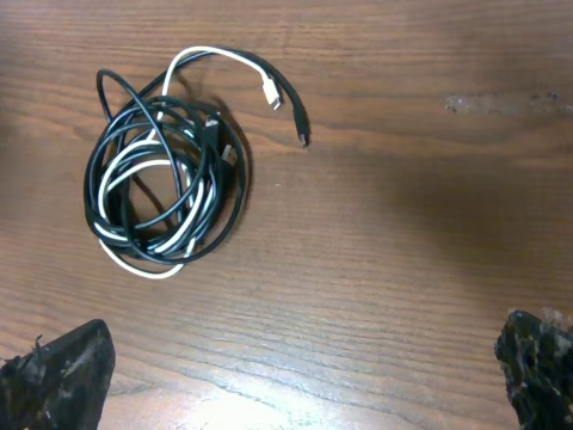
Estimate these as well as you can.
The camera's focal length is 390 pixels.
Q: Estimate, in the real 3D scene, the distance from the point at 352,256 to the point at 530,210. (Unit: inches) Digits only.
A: 4.7
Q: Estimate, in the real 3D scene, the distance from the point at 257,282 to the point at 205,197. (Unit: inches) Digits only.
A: 2.7
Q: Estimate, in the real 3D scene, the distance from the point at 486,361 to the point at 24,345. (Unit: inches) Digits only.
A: 13.1
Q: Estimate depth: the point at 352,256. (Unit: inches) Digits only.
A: 10.4
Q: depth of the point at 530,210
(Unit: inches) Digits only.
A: 9.7
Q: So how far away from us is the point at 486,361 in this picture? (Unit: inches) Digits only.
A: 9.1
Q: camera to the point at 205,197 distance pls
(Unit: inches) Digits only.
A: 10.7
